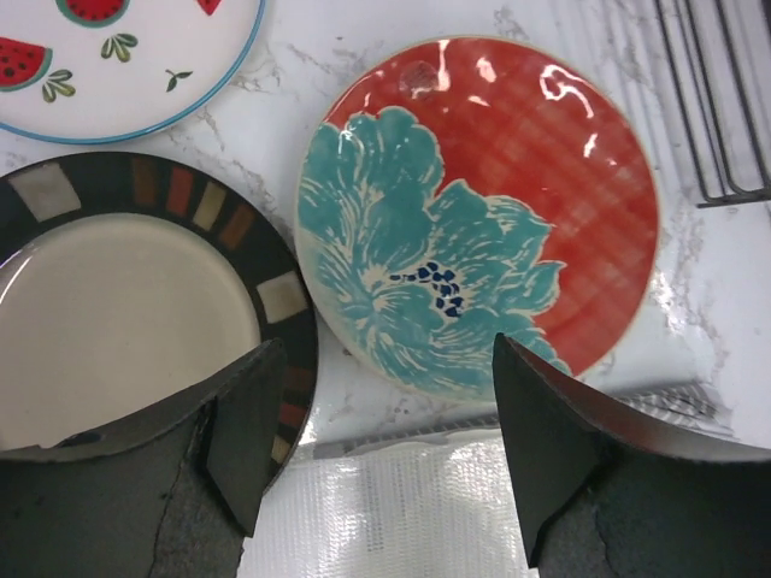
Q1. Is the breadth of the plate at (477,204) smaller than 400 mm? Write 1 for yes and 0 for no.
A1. 1

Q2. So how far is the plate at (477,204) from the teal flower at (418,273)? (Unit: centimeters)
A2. My estimate is 5.7 cm.

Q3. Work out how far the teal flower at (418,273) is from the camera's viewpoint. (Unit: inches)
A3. About 11.1 in from the camera.

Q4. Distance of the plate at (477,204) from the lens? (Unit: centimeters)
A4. Roughly 28.9 cm.

